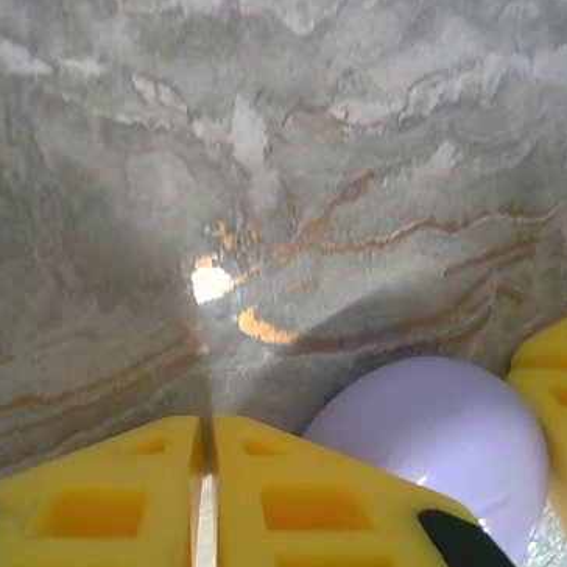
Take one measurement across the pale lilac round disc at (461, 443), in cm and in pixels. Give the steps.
True size ≈ 3.6 cm
Edge pixels: (357, 381), (546, 493)
Size in the image = sqrt((546 - 357)^2 + (493 - 381)^2) = 220 px
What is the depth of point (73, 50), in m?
0.07
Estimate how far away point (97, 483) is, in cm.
6.9
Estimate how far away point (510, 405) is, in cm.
9.5
